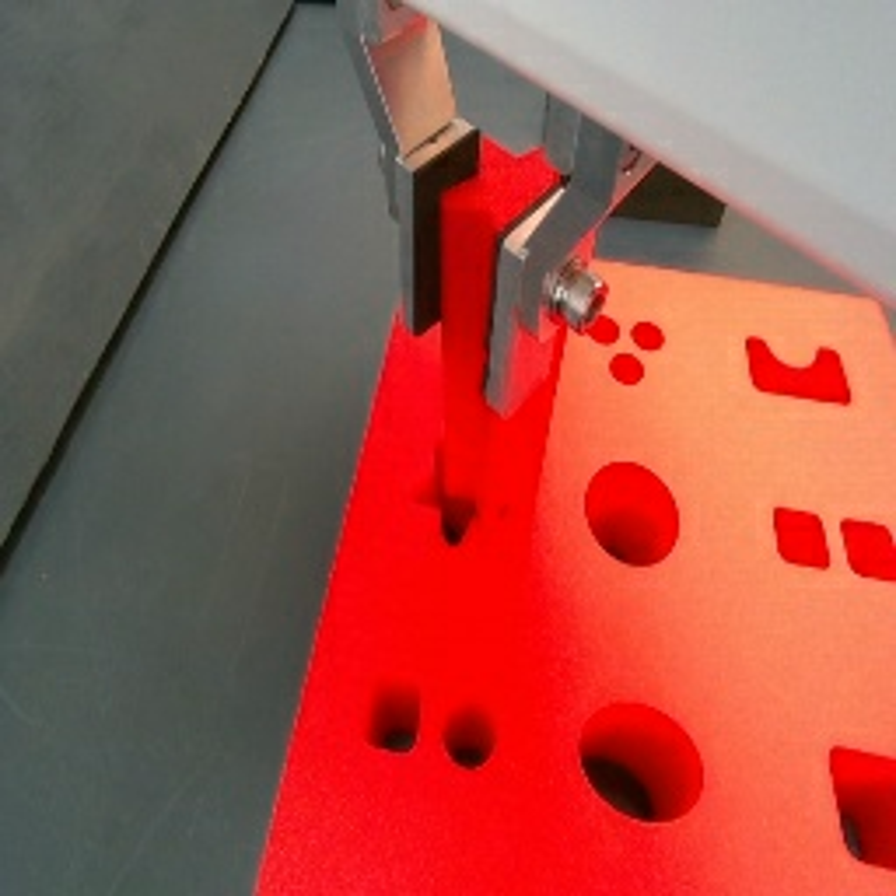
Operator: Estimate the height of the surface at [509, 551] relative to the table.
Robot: 4.9 cm
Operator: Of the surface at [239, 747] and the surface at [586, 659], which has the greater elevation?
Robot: the surface at [586, 659]
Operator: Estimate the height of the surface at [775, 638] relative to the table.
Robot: 4.9 cm
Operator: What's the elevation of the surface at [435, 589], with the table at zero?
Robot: 4.9 cm
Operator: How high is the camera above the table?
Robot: 22.7 cm
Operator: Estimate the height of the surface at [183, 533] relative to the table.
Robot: 0.0 cm
